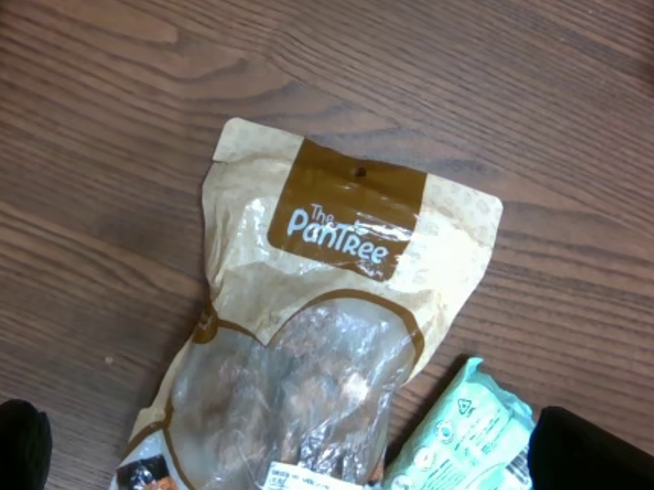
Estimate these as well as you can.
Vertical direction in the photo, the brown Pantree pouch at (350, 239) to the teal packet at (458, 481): down.
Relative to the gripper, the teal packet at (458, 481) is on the right.
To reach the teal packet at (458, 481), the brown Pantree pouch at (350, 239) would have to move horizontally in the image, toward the right.
